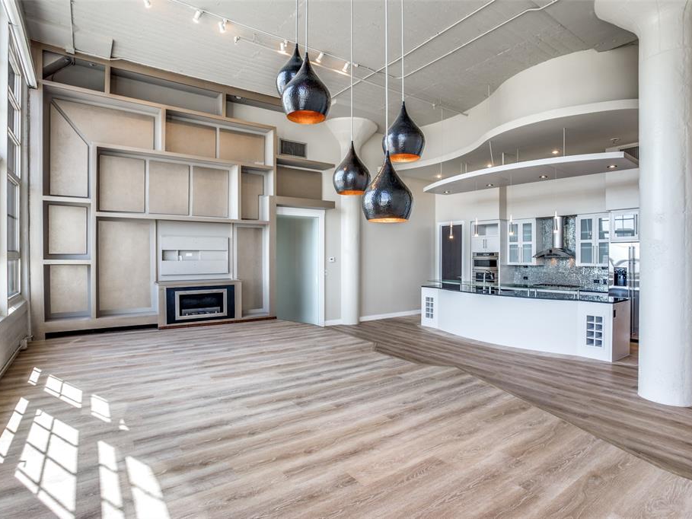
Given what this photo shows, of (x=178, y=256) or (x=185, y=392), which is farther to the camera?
(x=178, y=256)

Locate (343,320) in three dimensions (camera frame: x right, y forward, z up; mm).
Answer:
(-43, 8348, -1307)

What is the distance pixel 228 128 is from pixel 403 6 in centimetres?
356

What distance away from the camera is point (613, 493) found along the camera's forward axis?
6.19 ft

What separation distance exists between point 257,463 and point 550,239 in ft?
25.8

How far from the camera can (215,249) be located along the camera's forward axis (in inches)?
262

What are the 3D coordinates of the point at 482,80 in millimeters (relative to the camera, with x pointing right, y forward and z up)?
(2254, 6402, 2961)

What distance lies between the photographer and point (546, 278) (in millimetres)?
8192

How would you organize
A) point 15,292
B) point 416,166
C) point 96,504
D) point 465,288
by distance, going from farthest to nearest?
point 416,166, point 465,288, point 15,292, point 96,504

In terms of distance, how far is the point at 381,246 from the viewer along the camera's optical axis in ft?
29.5

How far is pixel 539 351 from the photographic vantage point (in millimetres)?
5737

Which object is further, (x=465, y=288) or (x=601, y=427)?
(x=465, y=288)

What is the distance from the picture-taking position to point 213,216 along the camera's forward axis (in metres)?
6.65

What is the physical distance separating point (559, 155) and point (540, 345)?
4.00m

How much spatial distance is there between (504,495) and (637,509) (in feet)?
1.95

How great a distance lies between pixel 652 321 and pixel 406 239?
597 centimetres

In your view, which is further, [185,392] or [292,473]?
[185,392]

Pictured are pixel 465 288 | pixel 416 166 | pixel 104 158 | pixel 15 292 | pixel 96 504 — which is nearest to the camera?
pixel 96 504

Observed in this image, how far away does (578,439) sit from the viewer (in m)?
2.38

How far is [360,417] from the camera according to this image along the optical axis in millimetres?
2676

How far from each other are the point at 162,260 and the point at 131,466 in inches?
185

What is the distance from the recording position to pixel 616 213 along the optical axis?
272 inches

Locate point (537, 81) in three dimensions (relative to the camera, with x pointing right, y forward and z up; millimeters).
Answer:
(2873, 5776, 2670)
